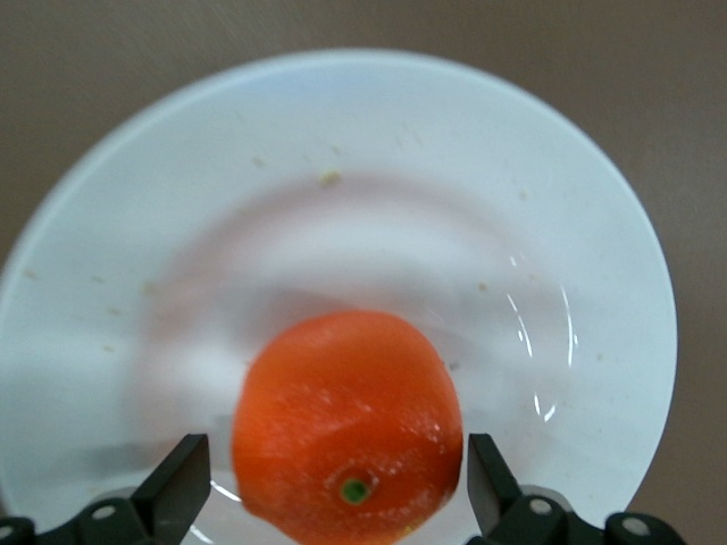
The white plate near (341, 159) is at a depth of 14.3cm.
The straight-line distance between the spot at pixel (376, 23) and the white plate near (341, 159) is 4.7cm.
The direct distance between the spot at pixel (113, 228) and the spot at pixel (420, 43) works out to 11.5cm.
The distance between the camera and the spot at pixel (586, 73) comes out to 15.9cm.
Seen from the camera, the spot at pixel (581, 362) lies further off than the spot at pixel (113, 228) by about 4.5cm.
